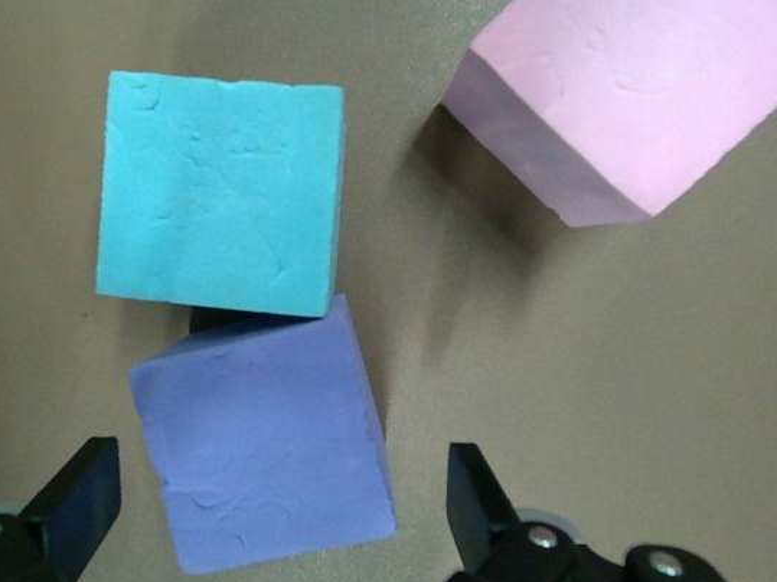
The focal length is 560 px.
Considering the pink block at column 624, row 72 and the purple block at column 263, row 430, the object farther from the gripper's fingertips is the pink block.
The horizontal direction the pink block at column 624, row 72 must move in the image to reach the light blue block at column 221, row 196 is left.
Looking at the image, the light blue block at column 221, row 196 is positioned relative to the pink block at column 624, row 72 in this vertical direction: down.
